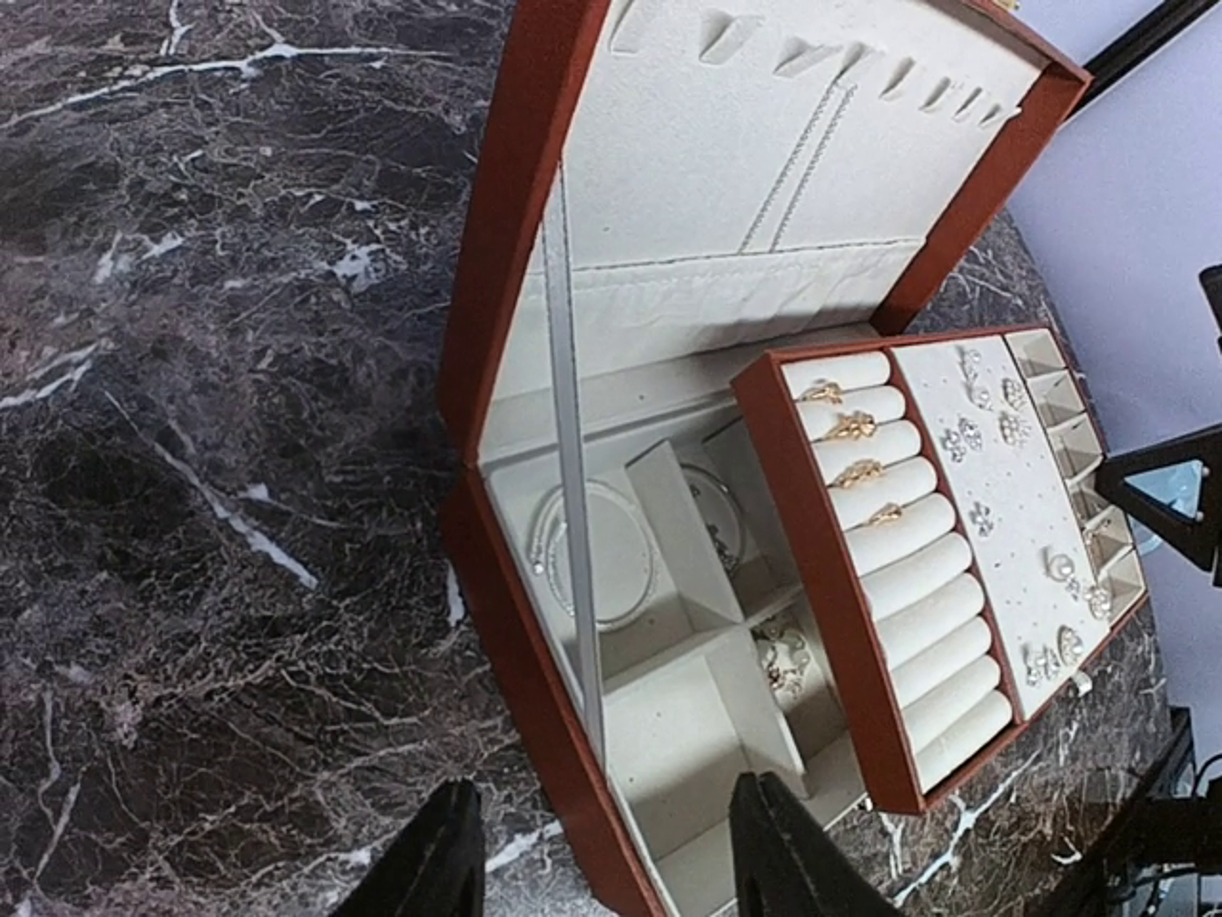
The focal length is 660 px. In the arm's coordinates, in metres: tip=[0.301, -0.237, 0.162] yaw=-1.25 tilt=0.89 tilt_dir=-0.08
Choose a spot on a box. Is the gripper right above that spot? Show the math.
Box: at (783, 170)
Going straight down, the gripper lands at: (431, 750)
Offset right in the image ≈ 0.065 m
Offset up in the image ≈ 0.167 m
Image right, in the arm's axes = (cos(yaw), sin(yaw)) = (cos(-1.25), sin(-1.25)) = (0.315, -0.949)
Image up, in the arm's axes = (-sin(yaw), cos(yaw)) = (0.949, 0.315)
Move = offset right · image right + offset up · image up = 0.065 · (0.315, -0.949) + 0.167 · (0.949, 0.315) = (0.179, -0.009) m
Goal = tip + move = (0.301, -0.237) + (0.179, -0.009) = (0.480, -0.246) m
Distance to move = √(0.179² + (-0.009)²) = 0.179 m
Lined up (within 0.02 m)? 0.179 ≥ 0.02, so no
